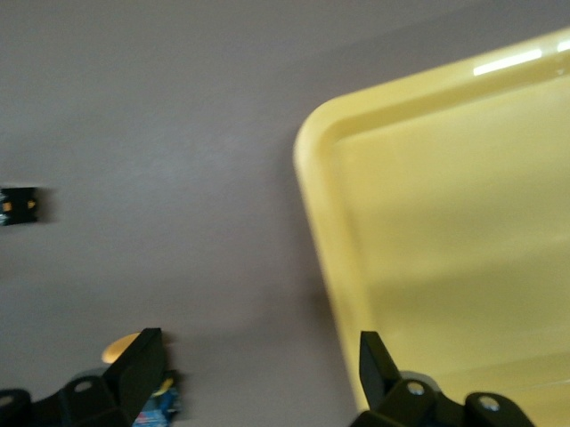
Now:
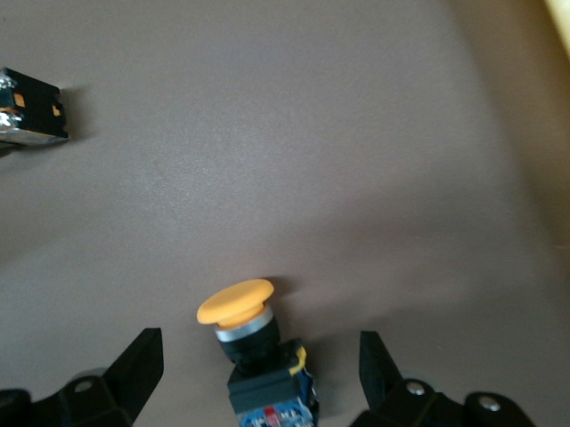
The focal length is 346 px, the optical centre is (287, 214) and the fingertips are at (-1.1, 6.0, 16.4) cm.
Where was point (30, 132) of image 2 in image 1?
[11, 224]
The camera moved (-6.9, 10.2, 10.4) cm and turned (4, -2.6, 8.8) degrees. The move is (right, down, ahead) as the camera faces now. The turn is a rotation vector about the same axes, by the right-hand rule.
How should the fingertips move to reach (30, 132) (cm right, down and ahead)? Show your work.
Same point in image 1: (11, 224)
Lens distortion: small
With the camera's turn undone = (11, 224) rotated by (-4, 2.6, -8.8) degrees = (40, 287)
Parallax in y = 287 - 132 = 155 px
Pixels from centre = 287 - 214 = 73 px
Depth = (focal length * move down - pixels from centre * move ahead) / parallax = (346 * 10.2 - 73 * 10.4) / 155 = (3529.2 - 759.2) / 155 = 2770 / 155 = 17.9 cm
Right of the camera: about -13.5 cm
Down from the camera: about -4.4 cm
From the fingertips = (right, down, depth) - fingertips = (-13.5, -4.4, 17.9) - (-1.1, 6.0, 16.4) = (-12.4, -10.4, 1.5) cm
Between the fingers? no
